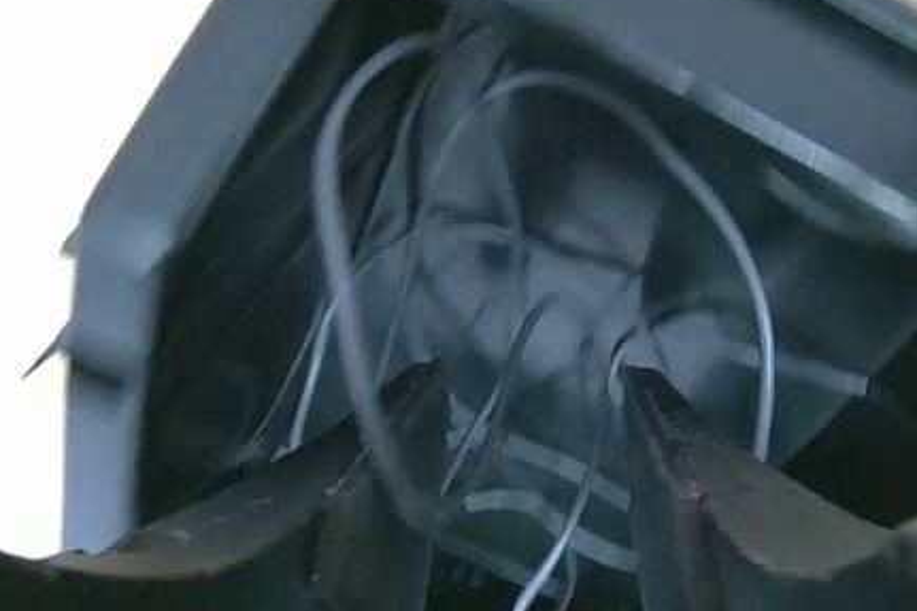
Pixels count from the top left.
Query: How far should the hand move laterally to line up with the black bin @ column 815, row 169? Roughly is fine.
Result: Something like 3cm to the right.
